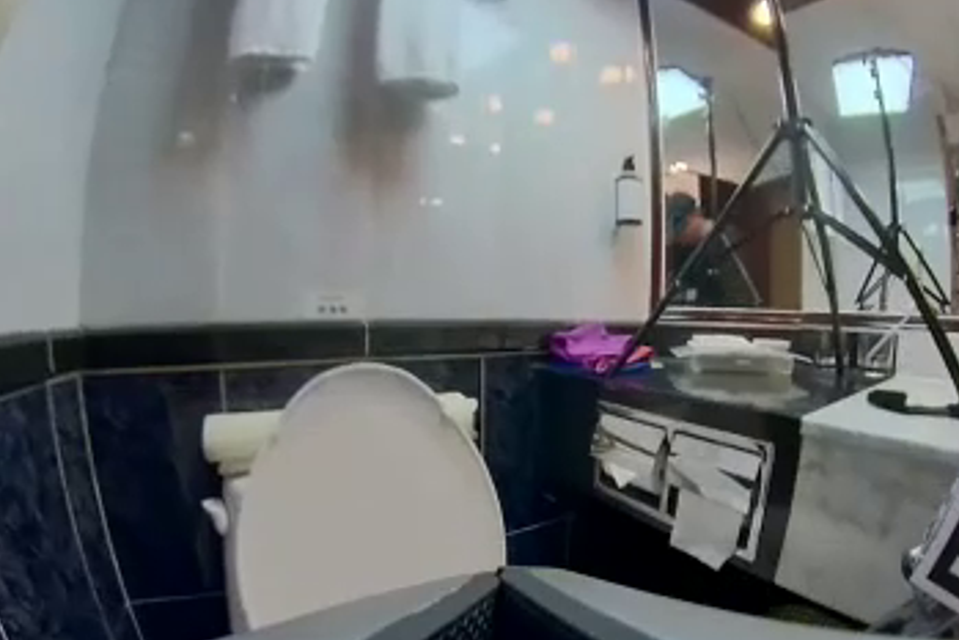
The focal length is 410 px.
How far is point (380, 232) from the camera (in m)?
0.681
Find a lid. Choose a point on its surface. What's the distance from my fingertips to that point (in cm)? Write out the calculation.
Where the fingertips would meet: pixel (525, 555), depth ≈ 11.0 cm
Lid: pixel (369, 498), depth ≈ 50.6 cm
Ahead = object depth - fingertip depth = 50.6 - 11.0 = 39.6 cm
Right of the fingertips ≈ -17.1 cm
Down from the fingertips ≈ 11.9 cm
Total distance = sqrt(ahead^2 + right^2 + down^2) = sqrt(39.6^2 + (-17.1)^2 + 11.9^2) = 44.7 cm
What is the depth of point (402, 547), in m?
0.514
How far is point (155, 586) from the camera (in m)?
0.543
